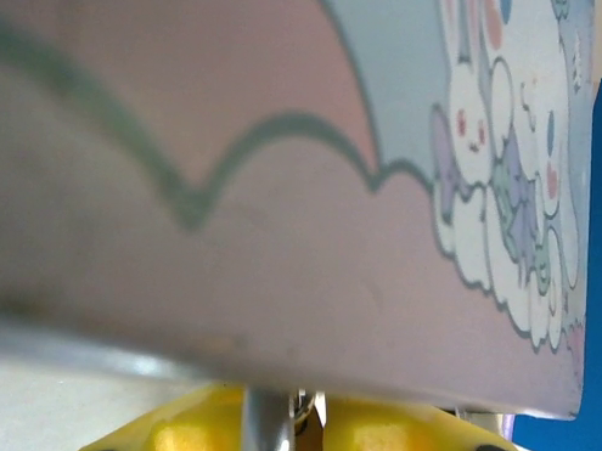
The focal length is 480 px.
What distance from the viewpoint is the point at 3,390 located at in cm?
12.0

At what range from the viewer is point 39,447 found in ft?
0.441

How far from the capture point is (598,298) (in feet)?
1.662

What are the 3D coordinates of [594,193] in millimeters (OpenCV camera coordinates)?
(319, -35, 524)

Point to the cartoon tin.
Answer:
(266, 170)

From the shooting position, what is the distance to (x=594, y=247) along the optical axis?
516 mm

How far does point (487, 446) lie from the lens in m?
0.063

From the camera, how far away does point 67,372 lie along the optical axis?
13.7cm

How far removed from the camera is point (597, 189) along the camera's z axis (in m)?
0.524

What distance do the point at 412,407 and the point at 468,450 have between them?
14 mm

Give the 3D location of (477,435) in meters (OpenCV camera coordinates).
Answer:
(0.024, 0.029, 0.066)

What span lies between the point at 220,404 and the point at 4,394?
0.256 feet

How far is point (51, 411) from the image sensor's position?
13.5 cm
